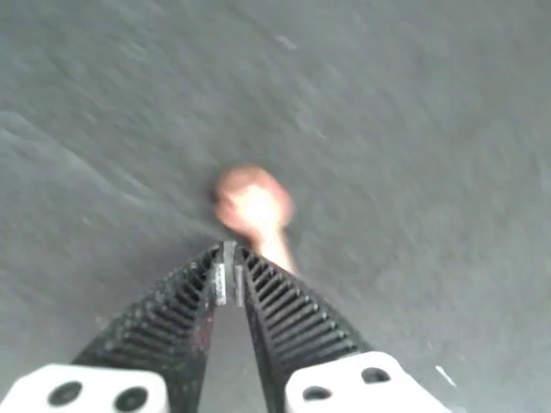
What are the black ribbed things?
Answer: The gripper's fingers
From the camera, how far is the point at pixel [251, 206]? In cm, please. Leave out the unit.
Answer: 13.0
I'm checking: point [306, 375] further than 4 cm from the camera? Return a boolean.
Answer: true
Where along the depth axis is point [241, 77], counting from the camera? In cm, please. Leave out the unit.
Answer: 11.8
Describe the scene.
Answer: A gripper with black ribbed fingers and white mounts points at a dark grey surface. A blurry pinkish-brown object with a rounded end and a narrower stem lies just past the fingertips. The rest of the surface looks mostly bare, with a few faint pale marks.
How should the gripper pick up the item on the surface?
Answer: Open the fingers, lower them around its narrow part, and close gently.
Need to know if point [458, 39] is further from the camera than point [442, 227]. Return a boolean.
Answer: false
